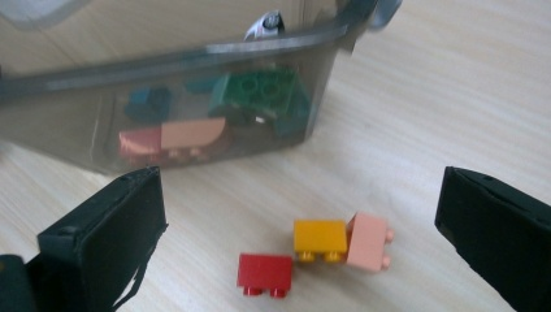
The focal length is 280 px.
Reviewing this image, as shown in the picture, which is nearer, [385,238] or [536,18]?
[385,238]

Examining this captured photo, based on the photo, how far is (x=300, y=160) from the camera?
0.750 feet

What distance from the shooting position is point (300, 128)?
20.1cm

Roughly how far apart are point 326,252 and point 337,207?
0.047m

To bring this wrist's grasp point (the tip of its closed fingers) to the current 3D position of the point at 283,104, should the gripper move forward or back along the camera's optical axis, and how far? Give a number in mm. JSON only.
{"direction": "forward", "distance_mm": 49}

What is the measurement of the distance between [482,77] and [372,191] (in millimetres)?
150

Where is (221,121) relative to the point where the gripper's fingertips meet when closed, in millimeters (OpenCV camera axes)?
(-40, -27, 55)

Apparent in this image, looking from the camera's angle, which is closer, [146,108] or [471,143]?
[146,108]

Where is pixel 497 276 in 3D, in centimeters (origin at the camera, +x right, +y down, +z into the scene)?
(5.5, 3.0, 6.9)

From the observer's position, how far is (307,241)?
172mm

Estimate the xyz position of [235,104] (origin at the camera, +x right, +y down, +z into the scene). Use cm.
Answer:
(-2.1, -2.7, 15.2)

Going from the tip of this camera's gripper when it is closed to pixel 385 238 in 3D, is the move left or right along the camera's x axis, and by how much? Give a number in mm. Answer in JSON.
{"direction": "right", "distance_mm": 59}

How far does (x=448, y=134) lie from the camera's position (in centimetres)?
22.7

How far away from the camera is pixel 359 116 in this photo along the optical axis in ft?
0.789

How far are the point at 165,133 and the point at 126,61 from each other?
0.217ft

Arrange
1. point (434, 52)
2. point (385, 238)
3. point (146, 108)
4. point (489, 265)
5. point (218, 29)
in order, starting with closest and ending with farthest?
1. point (489, 265)
2. point (146, 108)
3. point (385, 238)
4. point (434, 52)
5. point (218, 29)

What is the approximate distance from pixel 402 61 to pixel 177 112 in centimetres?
21.3

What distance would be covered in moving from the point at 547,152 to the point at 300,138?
18.8 cm

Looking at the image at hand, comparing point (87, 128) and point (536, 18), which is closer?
point (87, 128)

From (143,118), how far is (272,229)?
0.380 ft

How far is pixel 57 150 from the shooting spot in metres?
0.173

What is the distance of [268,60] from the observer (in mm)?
110

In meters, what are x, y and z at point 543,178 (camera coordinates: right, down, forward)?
(0.198, 0.017, 0.206)

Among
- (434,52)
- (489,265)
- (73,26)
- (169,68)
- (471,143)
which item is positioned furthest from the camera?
(73,26)

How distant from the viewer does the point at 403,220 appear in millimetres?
203

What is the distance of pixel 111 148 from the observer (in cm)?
18.3

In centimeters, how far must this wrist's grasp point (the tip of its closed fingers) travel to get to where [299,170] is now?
11.3
